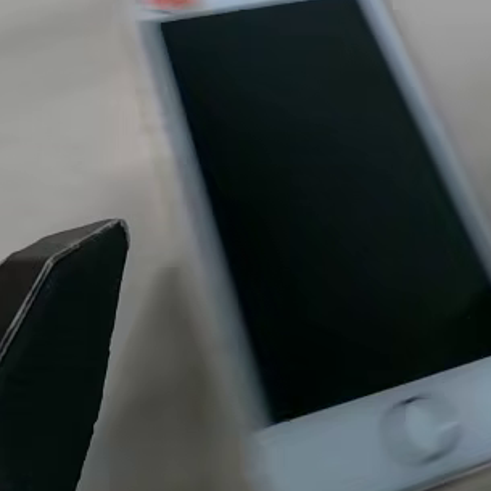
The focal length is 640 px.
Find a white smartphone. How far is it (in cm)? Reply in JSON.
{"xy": [395, 371], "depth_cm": 10.3}
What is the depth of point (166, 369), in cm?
10.4
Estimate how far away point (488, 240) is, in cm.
11.8
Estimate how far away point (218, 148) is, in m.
0.12
